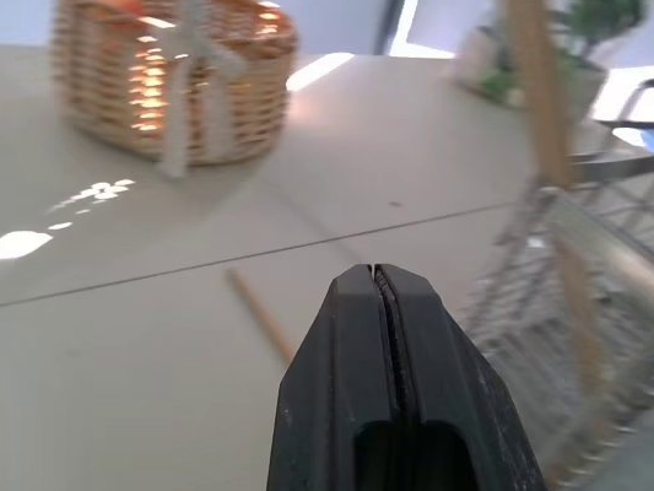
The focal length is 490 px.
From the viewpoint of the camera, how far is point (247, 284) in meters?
0.30

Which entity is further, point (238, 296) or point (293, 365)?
point (238, 296)

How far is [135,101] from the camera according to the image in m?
0.36

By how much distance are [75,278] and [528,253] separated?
0.24 meters

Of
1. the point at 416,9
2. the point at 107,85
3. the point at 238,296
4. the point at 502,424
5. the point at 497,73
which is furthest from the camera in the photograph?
the point at 416,9

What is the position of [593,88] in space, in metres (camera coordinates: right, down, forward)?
(0.379, -0.223, 0.685)

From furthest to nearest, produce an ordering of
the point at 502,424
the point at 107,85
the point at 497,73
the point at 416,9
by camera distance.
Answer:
the point at 416,9
the point at 497,73
the point at 107,85
the point at 502,424

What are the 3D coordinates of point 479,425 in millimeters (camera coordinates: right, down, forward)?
(19, 23, 61)

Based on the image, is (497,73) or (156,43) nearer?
(156,43)

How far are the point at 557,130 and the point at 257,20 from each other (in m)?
0.38

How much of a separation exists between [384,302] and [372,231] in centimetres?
30.1

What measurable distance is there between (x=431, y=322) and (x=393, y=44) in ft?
3.41

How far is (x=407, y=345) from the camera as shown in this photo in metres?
0.07

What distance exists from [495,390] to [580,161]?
0.506 ft

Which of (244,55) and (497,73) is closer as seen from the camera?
(244,55)

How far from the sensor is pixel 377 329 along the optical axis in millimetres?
73

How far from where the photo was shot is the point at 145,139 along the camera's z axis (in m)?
0.37

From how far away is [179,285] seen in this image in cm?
29.3

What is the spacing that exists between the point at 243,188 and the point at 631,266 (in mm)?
293

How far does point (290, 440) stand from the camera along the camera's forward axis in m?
0.06

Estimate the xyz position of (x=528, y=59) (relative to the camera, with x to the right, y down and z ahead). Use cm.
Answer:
(6.3, -5.8, 15.0)

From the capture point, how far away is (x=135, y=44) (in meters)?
0.33

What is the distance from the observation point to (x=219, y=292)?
0.29 meters
